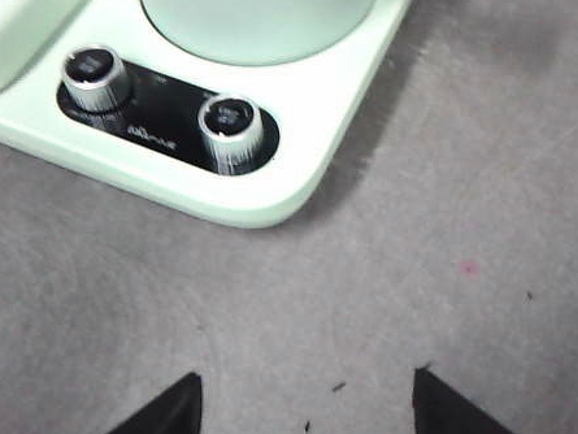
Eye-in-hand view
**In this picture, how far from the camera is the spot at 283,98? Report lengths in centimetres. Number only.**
34.3

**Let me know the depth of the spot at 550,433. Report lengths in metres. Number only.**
0.297

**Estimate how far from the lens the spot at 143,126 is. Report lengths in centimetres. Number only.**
33.4

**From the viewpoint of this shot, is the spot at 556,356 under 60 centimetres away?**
yes

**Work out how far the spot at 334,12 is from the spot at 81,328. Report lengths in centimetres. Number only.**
23.0

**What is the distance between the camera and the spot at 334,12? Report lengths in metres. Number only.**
0.342

